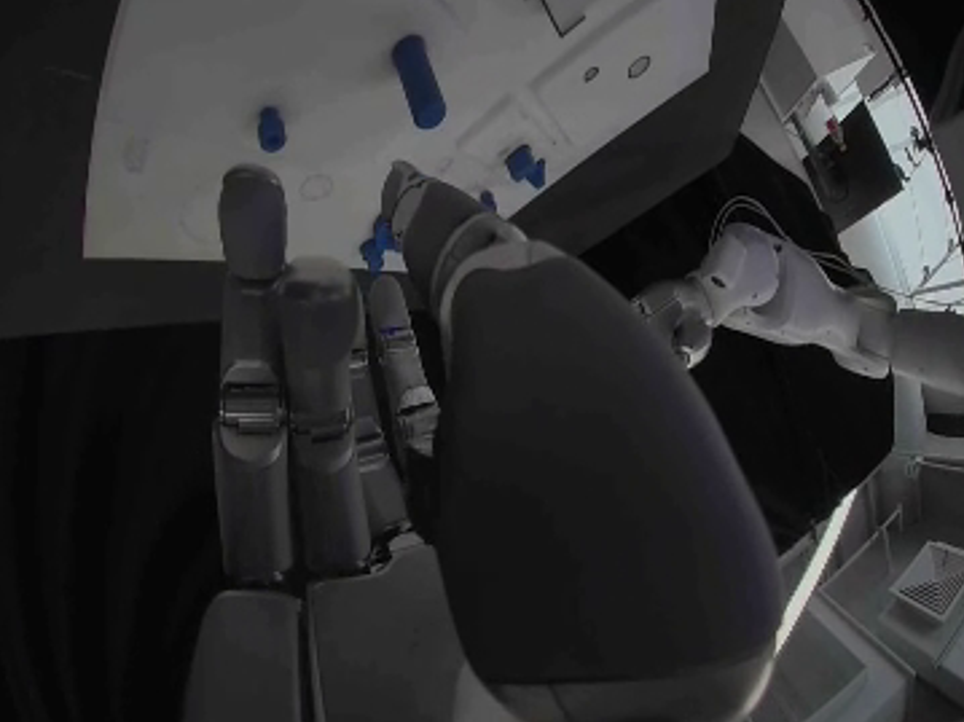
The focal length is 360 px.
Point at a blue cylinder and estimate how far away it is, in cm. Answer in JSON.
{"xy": [412, 63], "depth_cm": 14.5}
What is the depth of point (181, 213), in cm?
15.4
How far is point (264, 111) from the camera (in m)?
0.14
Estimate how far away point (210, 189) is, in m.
0.16
